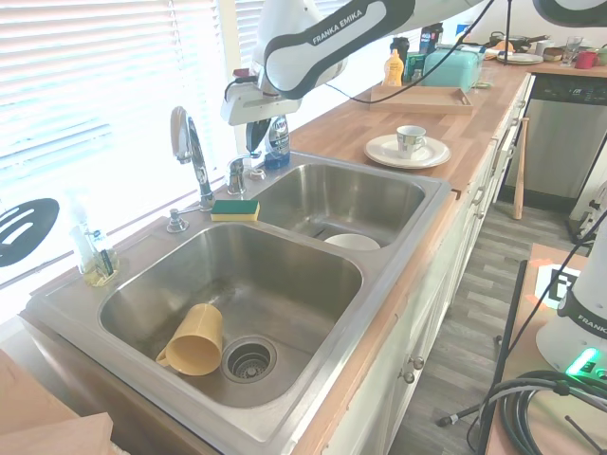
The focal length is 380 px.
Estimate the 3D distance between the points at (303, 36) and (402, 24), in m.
0.146
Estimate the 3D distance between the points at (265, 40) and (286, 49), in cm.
12.3
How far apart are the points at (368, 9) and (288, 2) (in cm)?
17.9
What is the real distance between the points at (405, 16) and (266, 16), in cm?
26.5
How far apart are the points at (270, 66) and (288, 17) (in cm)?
11.4
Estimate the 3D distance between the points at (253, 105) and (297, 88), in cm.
18.3
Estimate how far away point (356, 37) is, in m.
0.541
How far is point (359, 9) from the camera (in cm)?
52.1
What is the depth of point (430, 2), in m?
0.509
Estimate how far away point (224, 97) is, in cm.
73.4
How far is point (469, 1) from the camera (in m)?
0.514
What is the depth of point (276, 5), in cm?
63.9
